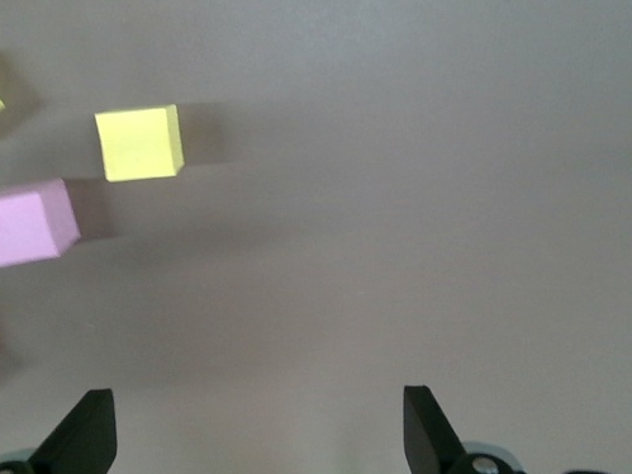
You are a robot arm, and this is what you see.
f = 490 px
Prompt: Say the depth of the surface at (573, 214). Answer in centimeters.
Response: 55.6 cm

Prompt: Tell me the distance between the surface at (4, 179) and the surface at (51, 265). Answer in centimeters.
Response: 10.1 cm

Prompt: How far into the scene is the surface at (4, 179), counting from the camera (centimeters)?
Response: 47.6 cm

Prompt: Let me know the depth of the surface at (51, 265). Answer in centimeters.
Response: 51.1 cm

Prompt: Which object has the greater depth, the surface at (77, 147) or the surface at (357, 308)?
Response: the surface at (357, 308)

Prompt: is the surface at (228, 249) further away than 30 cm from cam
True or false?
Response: true

